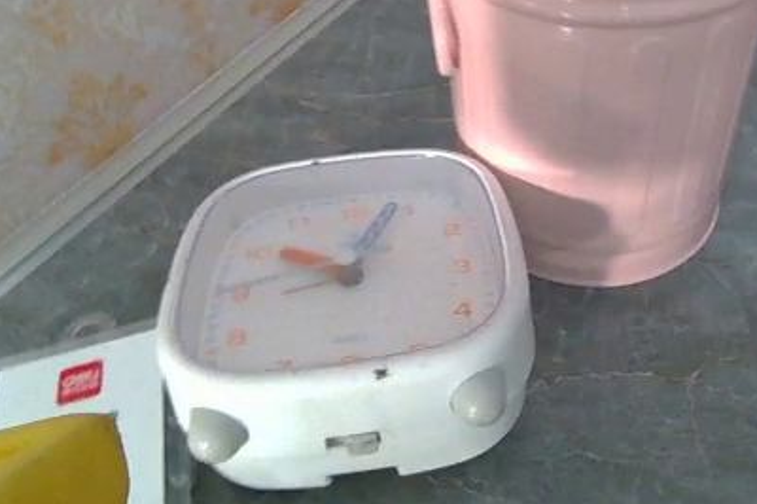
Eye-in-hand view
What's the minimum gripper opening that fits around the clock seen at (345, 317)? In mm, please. I'd put it at 85 mm.
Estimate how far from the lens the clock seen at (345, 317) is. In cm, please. About 18.0 cm.
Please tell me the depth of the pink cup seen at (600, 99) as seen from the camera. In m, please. About 0.185 m from the camera.
